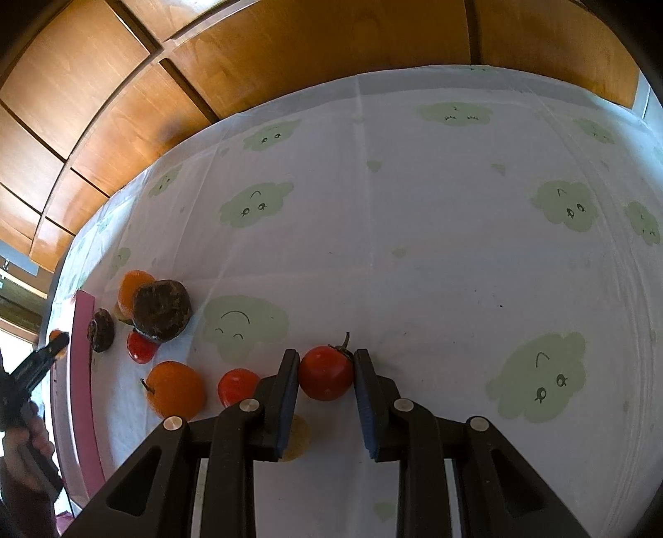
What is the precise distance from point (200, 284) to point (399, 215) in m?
0.146

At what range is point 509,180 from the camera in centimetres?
12.5

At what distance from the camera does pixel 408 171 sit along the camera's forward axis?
15.1 cm

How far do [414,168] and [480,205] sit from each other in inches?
2.03

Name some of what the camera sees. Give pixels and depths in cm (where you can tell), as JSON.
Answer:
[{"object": "orange fruit", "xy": [176, 389], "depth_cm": 11.7}, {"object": "yellow fruit", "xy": [296, 439], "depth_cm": 10.1}, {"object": "dark avocado", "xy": [162, 311], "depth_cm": 14.5}, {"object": "small dark fruit", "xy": [100, 330]}, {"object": "red tomato", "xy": [325, 373], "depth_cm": 10.6}, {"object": "small tomato", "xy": [237, 386], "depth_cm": 11.4}]

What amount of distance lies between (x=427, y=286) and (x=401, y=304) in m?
0.017

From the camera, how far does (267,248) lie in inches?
6.50

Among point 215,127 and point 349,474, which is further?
point 215,127

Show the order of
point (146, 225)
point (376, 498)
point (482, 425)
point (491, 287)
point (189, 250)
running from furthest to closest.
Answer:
1. point (146, 225)
2. point (189, 250)
3. point (491, 287)
4. point (376, 498)
5. point (482, 425)

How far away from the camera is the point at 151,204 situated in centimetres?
25.8

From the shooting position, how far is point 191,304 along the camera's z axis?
17.0 centimetres

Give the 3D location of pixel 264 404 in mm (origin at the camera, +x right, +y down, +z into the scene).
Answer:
(-22, 41, 81)

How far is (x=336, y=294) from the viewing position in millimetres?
137

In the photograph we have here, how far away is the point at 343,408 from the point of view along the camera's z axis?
4.50 inches

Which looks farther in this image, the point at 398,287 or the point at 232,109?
the point at 232,109

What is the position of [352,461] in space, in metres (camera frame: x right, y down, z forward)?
(0.012, 0.083, 0.102)

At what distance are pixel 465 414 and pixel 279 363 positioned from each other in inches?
3.93

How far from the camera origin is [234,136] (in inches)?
9.62
